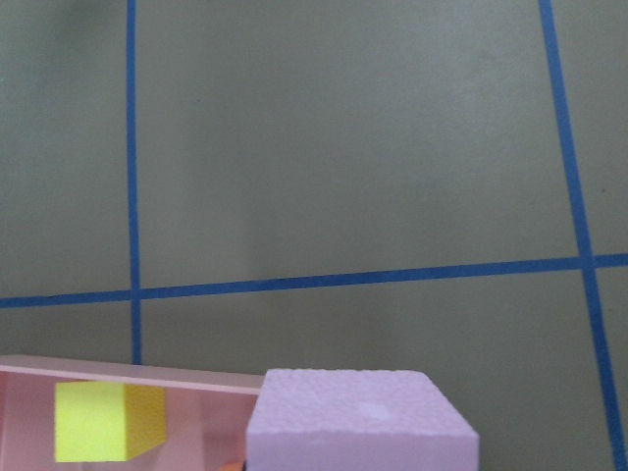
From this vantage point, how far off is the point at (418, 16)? 15.9 inches.
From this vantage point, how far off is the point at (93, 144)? 18.0 inches.
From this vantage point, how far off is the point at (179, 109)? 17.4 inches.
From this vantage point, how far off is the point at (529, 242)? 14.2 inches.
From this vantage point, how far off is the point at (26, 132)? 18.8 inches.
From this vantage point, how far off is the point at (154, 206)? 17.1 inches.
